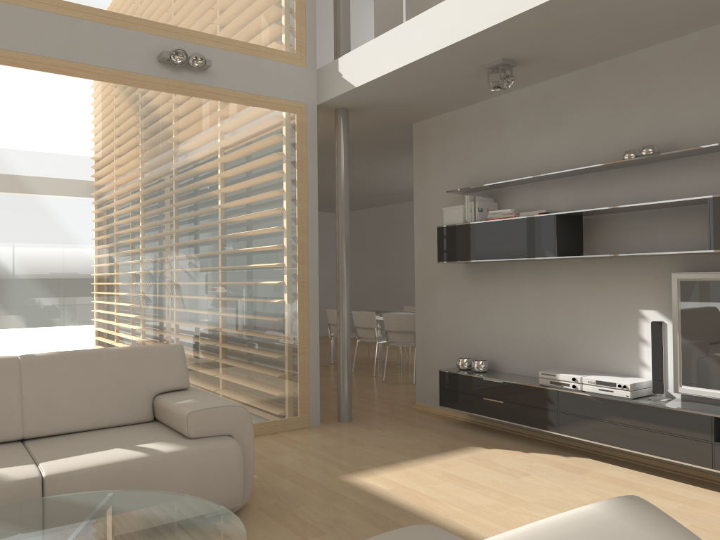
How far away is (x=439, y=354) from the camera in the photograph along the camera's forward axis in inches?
222

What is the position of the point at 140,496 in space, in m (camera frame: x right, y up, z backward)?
(-0.87, -0.90, -2.48)

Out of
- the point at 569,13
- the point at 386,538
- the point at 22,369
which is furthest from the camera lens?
the point at 569,13

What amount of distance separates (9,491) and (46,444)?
535 mm

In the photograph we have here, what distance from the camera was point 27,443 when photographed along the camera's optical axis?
3.11 metres

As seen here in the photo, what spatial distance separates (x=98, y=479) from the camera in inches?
108

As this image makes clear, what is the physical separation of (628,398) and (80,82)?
412cm

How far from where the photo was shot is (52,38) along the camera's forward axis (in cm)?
411

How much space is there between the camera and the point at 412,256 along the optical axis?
1185cm

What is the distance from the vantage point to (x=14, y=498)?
2553 mm

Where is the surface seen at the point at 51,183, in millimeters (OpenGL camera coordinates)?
(-2022, 570, -4090)

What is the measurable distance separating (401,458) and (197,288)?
1.92 meters

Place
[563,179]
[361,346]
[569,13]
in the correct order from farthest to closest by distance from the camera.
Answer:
[361,346]
[563,179]
[569,13]

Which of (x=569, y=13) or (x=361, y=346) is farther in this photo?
(x=361, y=346)

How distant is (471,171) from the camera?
532 centimetres

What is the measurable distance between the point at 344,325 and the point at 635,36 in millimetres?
3036

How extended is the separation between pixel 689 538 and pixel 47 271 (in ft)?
13.2

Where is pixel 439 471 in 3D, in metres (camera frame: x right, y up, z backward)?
(0.50, -1.28, -3.95)

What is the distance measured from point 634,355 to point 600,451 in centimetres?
73

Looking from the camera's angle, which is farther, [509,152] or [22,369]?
[509,152]

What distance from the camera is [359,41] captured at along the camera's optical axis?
9.19 metres

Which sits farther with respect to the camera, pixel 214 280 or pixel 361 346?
pixel 361 346

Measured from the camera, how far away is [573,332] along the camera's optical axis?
4.49 metres
